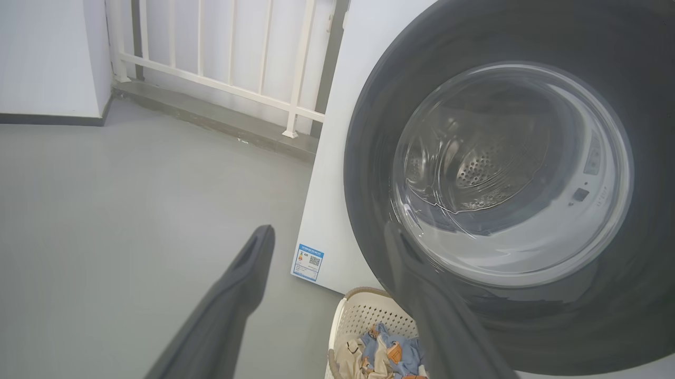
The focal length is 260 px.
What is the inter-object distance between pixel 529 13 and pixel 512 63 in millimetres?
65

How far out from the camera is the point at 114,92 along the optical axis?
149.2 centimetres

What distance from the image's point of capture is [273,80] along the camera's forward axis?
1.419 metres

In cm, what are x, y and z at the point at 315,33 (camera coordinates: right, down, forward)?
(-11.1, -84.6, 128.5)

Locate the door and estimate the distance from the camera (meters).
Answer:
(527, 173), 0.484 meters

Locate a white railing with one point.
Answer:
(221, 79)

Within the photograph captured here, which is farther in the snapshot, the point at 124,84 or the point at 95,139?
the point at 124,84

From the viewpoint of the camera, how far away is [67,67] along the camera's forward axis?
1033mm

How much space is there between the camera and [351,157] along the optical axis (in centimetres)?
49.0

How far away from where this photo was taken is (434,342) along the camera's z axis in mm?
64

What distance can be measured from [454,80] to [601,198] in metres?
0.345

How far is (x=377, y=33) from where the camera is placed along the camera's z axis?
0.416 metres

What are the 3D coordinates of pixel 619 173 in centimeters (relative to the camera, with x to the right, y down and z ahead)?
(48.2, -5.0, 42.5)

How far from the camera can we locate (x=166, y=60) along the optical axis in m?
1.512

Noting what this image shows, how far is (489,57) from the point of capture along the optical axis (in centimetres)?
38.2

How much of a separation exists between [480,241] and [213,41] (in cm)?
161.2

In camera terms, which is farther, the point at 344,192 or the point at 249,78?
the point at 249,78

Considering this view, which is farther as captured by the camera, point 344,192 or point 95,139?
point 95,139

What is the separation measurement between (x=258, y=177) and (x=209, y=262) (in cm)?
53.8
